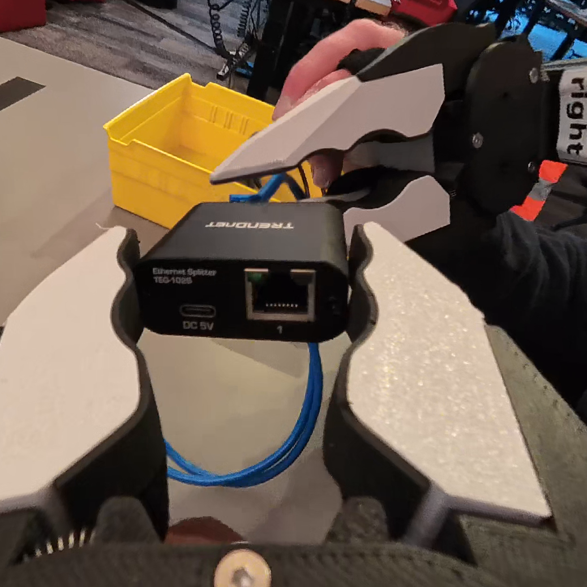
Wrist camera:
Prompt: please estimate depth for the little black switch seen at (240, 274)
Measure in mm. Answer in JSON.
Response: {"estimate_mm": 110}

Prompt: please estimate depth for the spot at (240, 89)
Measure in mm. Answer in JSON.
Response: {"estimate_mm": 2639}

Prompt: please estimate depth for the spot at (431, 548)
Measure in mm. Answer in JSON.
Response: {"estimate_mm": 69}

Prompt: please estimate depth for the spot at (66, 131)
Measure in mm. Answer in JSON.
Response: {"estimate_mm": 591}

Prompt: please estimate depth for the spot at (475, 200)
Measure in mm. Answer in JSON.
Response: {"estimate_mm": 210}

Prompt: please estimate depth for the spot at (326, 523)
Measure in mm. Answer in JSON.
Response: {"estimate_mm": 354}

